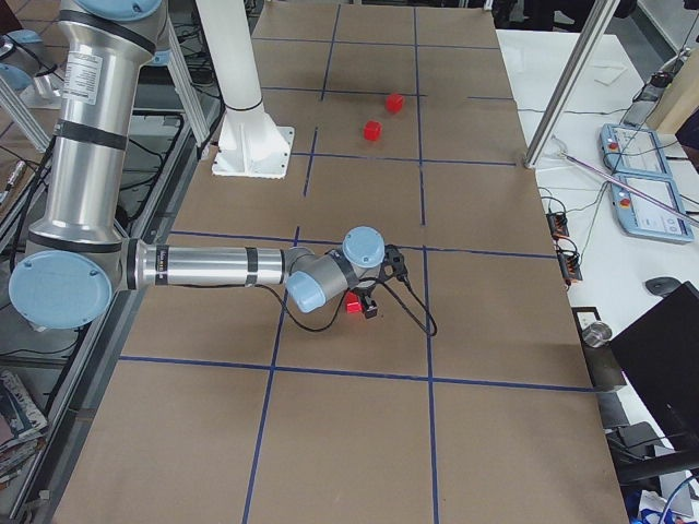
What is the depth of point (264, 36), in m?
1.97
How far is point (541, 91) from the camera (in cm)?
189.1
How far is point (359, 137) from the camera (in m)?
1.55
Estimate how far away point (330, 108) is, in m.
1.64
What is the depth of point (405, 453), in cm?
91.1
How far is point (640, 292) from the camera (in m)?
1.27
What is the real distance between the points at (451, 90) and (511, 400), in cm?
129.2
